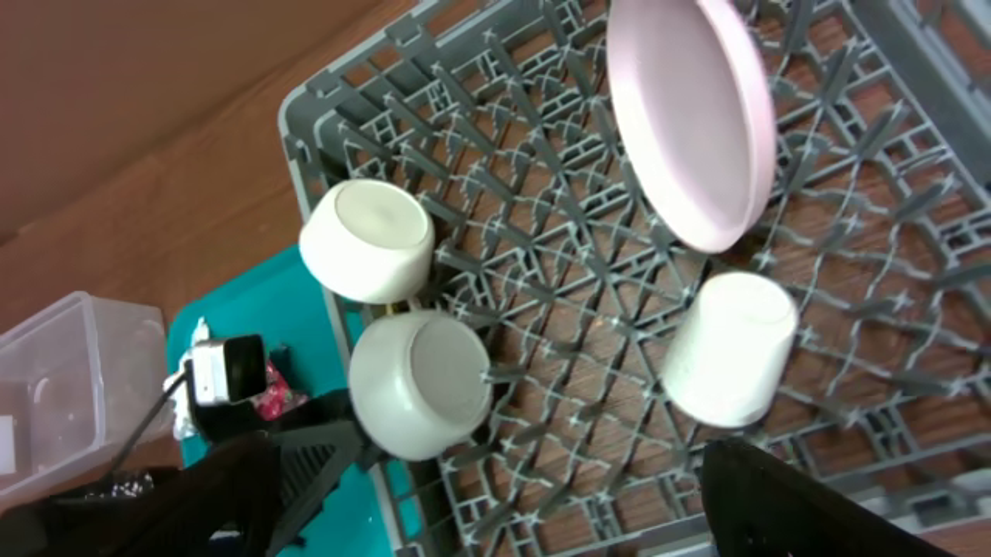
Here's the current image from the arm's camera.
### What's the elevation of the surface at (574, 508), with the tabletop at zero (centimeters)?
1.5 centimetres

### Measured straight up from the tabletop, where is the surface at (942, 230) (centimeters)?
2.3 centimetres

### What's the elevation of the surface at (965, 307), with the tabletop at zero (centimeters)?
2.0 centimetres

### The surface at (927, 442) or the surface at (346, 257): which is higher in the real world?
The surface at (346, 257)

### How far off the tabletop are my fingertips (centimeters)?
35.2 centimetres

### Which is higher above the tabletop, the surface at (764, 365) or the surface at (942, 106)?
The surface at (764, 365)

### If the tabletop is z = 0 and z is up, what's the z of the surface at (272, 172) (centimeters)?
0.0 centimetres

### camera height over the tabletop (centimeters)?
44.4 centimetres

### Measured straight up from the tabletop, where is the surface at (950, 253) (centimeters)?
2.6 centimetres

